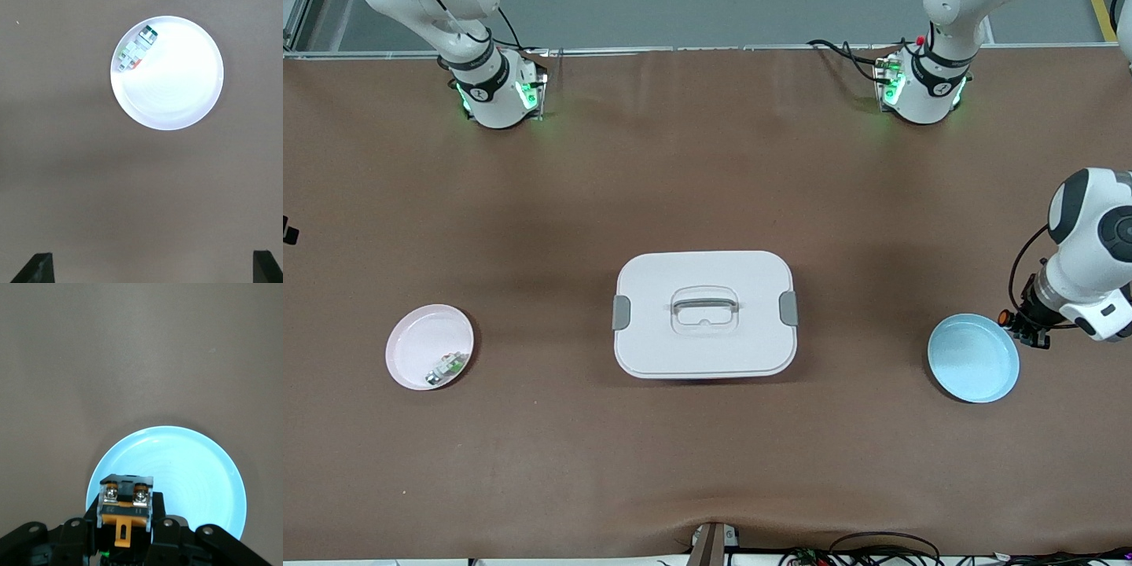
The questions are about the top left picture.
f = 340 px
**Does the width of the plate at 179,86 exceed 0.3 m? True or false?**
False.

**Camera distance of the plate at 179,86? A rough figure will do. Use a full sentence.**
The camera sees the plate at 179,86 at a depth of 57 cm.

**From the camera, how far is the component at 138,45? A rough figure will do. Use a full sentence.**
Looking through the camera, the component at 138,45 is about 53 cm away.

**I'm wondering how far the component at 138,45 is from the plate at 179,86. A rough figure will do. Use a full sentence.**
The vector from the plate at 179,86 to the component at 138,45 has a length of 10 cm.

